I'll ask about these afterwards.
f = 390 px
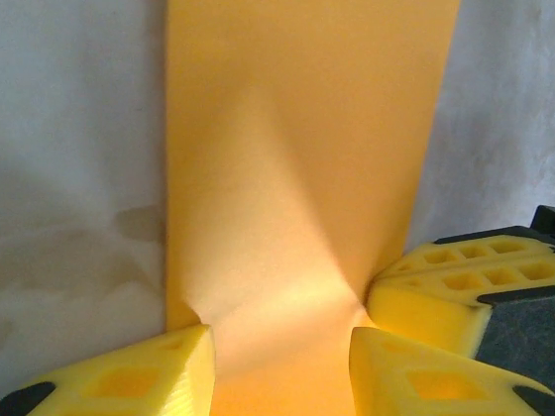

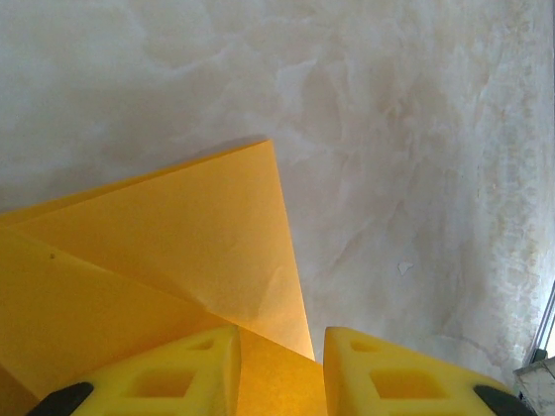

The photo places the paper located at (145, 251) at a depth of 0.08 meters.
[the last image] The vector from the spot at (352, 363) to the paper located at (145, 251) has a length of 0.05 meters.
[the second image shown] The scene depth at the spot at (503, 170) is 0.31 meters.
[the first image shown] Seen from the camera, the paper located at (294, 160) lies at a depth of 0.10 meters.
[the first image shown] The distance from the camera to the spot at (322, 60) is 0.10 meters.
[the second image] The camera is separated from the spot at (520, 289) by 0.37 meters.
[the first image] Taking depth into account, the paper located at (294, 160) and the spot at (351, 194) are 0.03 meters apart.
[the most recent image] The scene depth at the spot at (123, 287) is 0.08 meters.
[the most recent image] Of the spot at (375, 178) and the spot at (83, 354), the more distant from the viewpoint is the spot at (375, 178).
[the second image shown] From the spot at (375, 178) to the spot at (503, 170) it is 0.21 meters.
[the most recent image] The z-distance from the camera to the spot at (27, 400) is 0.06 meters.
